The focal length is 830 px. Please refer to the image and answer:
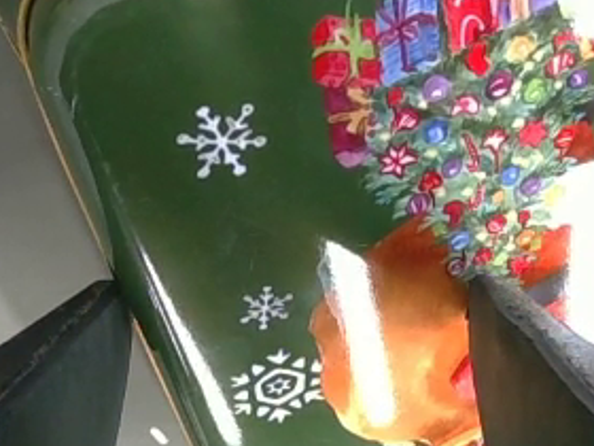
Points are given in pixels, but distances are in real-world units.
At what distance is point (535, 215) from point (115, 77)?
0.251 feet

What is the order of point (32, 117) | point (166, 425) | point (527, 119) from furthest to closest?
1. point (166, 425)
2. point (32, 117)
3. point (527, 119)

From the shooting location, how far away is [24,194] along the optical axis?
0.570ft

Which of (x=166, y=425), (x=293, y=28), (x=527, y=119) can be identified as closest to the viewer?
(x=293, y=28)

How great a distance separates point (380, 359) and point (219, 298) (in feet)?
0.113

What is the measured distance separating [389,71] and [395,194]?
22 mm

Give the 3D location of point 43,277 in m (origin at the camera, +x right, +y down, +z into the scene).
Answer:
(-0.057, 0.012, 0.185)

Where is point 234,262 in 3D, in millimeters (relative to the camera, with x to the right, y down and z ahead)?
(-10, 6, 131)

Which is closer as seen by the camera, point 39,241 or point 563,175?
point 563,175

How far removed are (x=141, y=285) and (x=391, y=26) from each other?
5.5 cm

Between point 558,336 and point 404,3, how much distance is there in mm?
51

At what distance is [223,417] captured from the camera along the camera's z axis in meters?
0.149

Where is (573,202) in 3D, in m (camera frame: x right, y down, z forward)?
(0.049, -0.004, 0.146)

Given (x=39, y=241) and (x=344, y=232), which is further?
(x=39, y=241)

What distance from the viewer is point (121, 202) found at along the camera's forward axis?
0.395 ft

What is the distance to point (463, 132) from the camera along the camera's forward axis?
0.428ft

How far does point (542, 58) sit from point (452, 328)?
0.171 ft

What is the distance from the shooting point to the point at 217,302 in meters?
0.135

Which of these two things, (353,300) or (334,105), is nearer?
(334,105)

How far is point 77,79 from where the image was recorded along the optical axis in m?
0.109

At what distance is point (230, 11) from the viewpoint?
109 millimetres

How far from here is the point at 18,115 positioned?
0.165 m

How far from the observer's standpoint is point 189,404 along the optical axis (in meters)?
0.146
